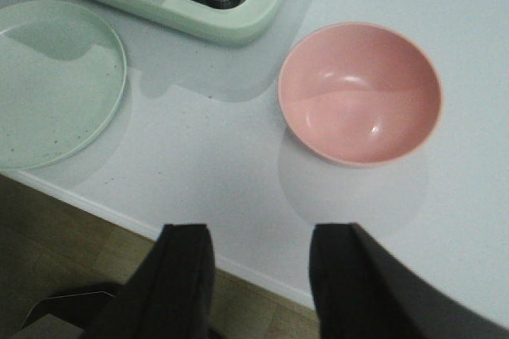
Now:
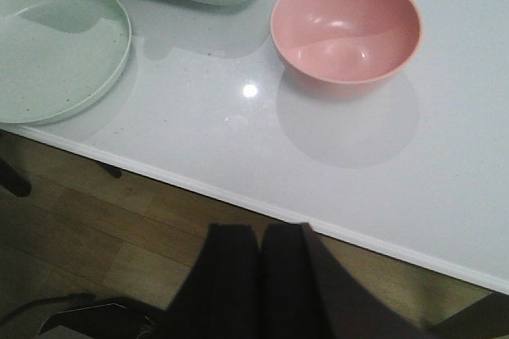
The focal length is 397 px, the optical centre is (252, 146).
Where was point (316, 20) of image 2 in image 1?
[327, 75]
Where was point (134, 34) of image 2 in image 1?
[130, 65]
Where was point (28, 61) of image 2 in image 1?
[14, 90]
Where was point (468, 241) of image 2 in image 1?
hidden
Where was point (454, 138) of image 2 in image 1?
[460, 217]
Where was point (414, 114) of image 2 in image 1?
[422, 185]
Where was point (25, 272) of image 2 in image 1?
[15, 250]
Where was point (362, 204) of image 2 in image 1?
hidden
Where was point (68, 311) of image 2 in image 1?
[57, 296]
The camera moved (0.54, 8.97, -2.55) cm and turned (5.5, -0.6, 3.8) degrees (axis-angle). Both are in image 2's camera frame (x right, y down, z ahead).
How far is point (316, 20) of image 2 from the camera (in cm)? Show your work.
Match in image 1: (327, 75)
Lens distortion: small
Corrected for the turn = (327, 75) rotated by (-5.5, 0.6, -3.8) degrees = (327, 109)
Shift in y = 109 − 20 = 89 px
Pixels from centre = 109 − 146 = -37 px
Depth = (focal length × move down − pixels from centre × move ahead) ÷ shift = (397 × 8.97 − (-37) × (-2.55)) ÷ 89 = (3561.09 − 94.35) ÷ 89 = 3466.74 ÷ 89 = 39.0 cm
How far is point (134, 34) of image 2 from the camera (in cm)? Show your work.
Match in image 1: (130, 65)
Lens distortion: small
Corrected for the turn = (130, 65) rotated by (-5.5, 0.6, -3.8) degrees = (132, 112)
Shift in y = 112 − 34 = 78 px
Pixels from centre = 112 − 146 = -34 px
Depth = (focal length × move down − pixels from centre × move ahead) ÷ shift = (397 × 8.97 − (-34) × (-2.55)) ÷ 78 = (3561.09 − 86.7) ÷ 78 = 3474.39 ÷ 78 = 44.5 cm
